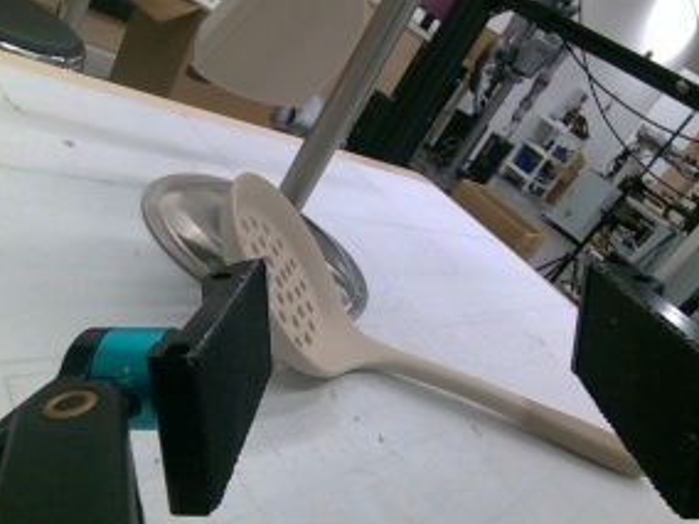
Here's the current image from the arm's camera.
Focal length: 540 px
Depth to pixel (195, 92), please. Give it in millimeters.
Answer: 1772
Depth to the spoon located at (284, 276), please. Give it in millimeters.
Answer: 269
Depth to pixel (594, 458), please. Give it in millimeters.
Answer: 324
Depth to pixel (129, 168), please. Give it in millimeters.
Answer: 326
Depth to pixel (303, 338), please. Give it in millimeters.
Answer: 259
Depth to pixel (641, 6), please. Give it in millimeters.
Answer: 4337
